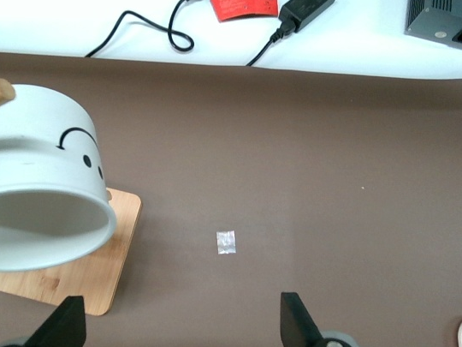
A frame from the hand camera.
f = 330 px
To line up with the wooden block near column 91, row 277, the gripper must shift left.
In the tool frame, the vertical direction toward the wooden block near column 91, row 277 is down.
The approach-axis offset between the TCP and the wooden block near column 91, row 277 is 25.3 cm.
